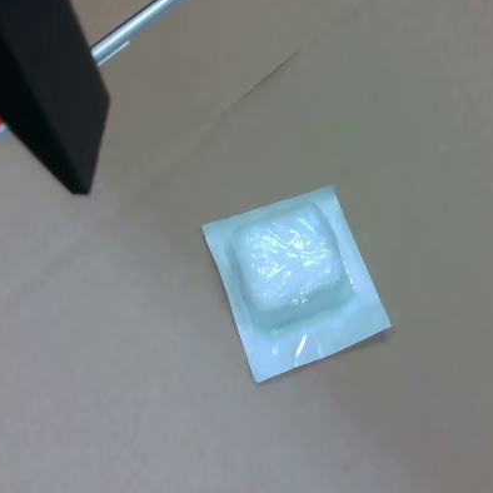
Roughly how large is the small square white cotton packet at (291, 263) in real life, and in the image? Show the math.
Real size ≈ 8.4 cm
Endpoints: (271, 204), (324, 357)
Apparent size = √((324 - 271)² + (357 - 204)²) = 162 px
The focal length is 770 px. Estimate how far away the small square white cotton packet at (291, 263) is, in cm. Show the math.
Distance from the camera = focal length × real size / apparent size = 770 × 8.4 / 162 = 39.9 cm
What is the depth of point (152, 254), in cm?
40.1
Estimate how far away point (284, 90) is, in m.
0.443
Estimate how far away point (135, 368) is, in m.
0.379
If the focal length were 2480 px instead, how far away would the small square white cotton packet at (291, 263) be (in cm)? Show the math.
Distance from the camera = focal length × real size / apparent size = 2480 × 8.4 / 162 = 128.6 cm
